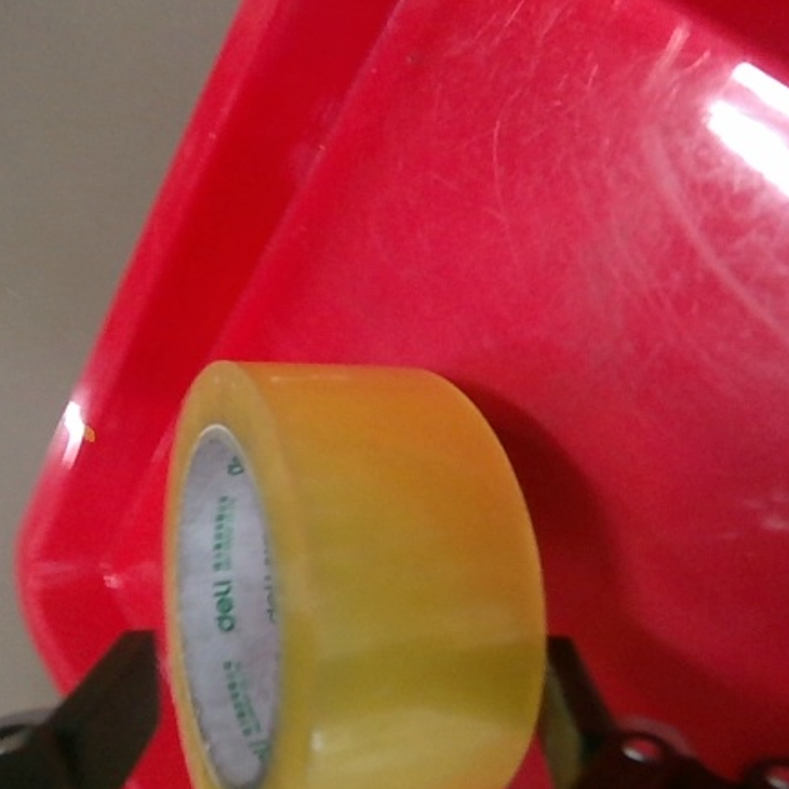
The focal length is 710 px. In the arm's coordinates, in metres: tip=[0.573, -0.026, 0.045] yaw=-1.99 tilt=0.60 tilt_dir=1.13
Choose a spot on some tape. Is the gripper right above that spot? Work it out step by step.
Tape: at (379, 600)
Where the gripper would land: (448, 596)
Offset right in the image ≈ 0.032 m (measured in the arm's xy plane; from this camera angle, the point appears left of the landing spot)
Offset up in the image ≈ 0.032 m
Image right, in the arm's axes = (cos(yaw), sin(yaw)) = (cos(-1.99), sin(-1.99)) = (-0.407, -0.913)
Image up, in the arm's axes = (-sin(yaw), cos(yaw)) = (0.913, -0.407)
Move = offset right × image right + offset up × image up = 0.032 × (-0.407, -0.913) + 0.032 × (0.913, -0.407) = (0.016, -0.042) m
Goal = tip + move = (0.573, -0.026) + (0.016, -0.042) = (0.589, -0.068) m
Distance to move = √(0.016² + (-0.042)²) = 0.045 m
Lined up (within 0.02 m)? 0.045 ≥ 0.02, so no
